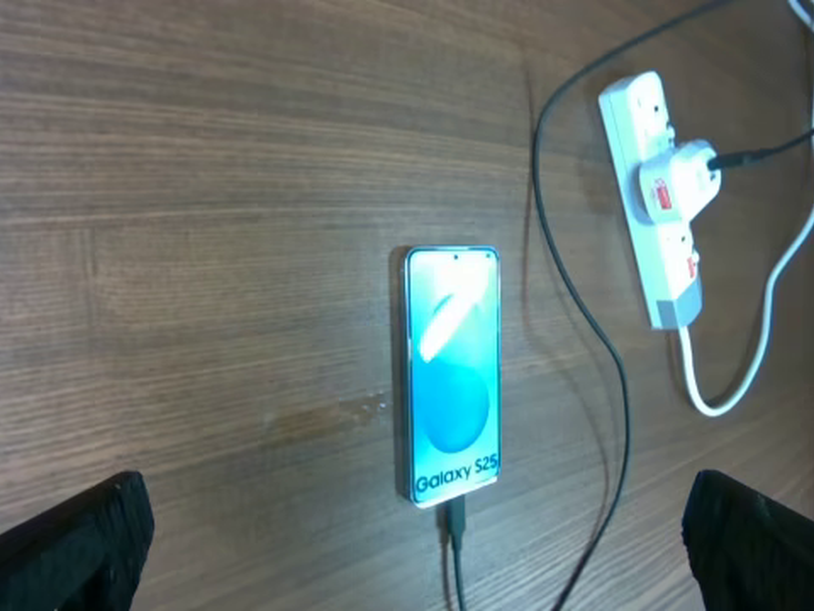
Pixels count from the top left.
### In the image, going from the white adapter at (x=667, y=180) to the phone, is the direction up or down?
Down

### Moving the phone horizontally to reach the white adapter: right or left?
Right

